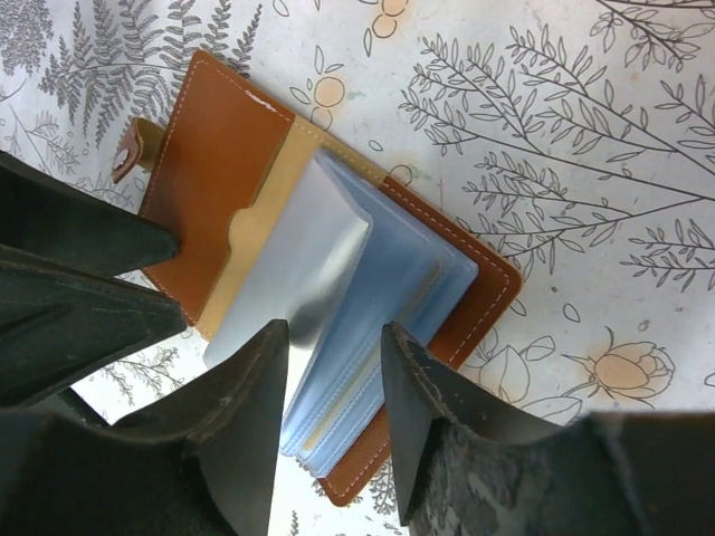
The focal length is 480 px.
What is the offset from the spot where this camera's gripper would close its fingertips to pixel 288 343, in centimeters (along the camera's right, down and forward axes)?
(-1.4, 0.4, 0.3)

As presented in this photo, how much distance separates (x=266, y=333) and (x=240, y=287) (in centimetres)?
6.8

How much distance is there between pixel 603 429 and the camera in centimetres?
3.3

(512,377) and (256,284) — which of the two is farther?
(256,284)

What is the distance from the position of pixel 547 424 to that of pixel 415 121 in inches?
4.52

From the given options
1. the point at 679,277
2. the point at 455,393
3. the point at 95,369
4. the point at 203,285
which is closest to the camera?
the point at 455,393

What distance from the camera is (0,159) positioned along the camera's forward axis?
178 millimetres

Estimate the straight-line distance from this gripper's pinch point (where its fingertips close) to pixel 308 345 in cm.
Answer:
0.9

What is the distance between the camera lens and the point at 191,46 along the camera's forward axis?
20.7 centimetres

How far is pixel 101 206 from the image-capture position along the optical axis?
7.65 inches

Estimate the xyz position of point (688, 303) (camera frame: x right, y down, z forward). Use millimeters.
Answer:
(88, 9, 131)

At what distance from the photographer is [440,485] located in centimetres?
6.8

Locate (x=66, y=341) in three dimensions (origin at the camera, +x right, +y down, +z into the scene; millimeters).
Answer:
(-91, 23, 145)

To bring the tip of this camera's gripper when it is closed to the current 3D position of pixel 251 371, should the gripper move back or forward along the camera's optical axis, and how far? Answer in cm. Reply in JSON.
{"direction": "back", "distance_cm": 5.0}

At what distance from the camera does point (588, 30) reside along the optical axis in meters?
0.138

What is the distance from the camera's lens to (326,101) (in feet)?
0.583

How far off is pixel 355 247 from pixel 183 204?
0.352 ft

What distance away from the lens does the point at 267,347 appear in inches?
4.59

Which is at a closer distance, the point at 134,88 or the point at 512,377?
the point at 512,377

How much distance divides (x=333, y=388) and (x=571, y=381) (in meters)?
0.072

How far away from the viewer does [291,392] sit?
6.24 inches

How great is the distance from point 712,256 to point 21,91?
0.335 meters

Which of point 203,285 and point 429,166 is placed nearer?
point 429,166

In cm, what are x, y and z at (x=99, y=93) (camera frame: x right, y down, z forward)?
(-13.0, -8.8, 23.8)

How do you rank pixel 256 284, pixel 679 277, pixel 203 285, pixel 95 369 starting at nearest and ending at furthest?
pixel 679 277
pixel 95 369
pixel 256 284
pixel 203 285

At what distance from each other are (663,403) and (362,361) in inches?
3.34

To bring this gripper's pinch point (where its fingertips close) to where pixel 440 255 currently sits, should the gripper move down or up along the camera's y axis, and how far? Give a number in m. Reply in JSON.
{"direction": "up", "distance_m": 0.024}
